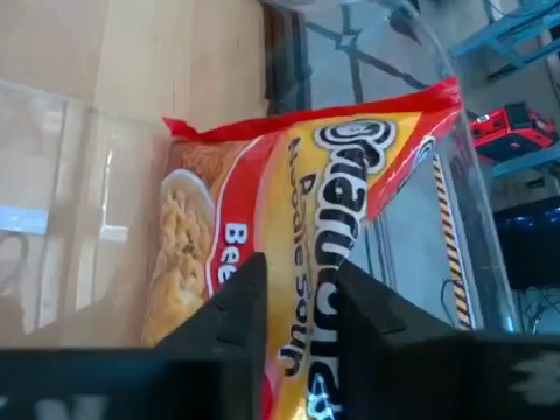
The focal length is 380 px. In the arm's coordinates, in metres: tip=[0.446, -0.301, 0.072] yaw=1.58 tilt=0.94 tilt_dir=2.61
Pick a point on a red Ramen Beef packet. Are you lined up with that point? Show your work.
Red Ramen Beef packet: at (316, 222)
Going straight down, the gripper lands at: (283, 275)
Offset right in the picture ≈ -0.004 m
Offset up in the picture ≈ 0.009 m
Picture right, in the arm's axes = (cos(yaw), sin(yaw)) = (cos(1.58), sin(1.58)) = (-0.009, 1.000)
Picture up, in the arm's axes = (-sin(yaw), cos(yaw)) = (-1.000, -0.009)
Move = offset right × picture right + offset up × picture up = -0.004 × (-0.009, 1.000) + 0.009 × (-1.000, -0.009) = (-0.009, -0.004) m
Goal = tip + move = (0.446, -0.301) + (-0.009, -0.004) = (0.437, -0.305) m
Distance to move = √((-0.009)² + (-0.004)²) = 0.010 m
Lined up (within 0.02 m)? 0.010 < 0.02, so yes
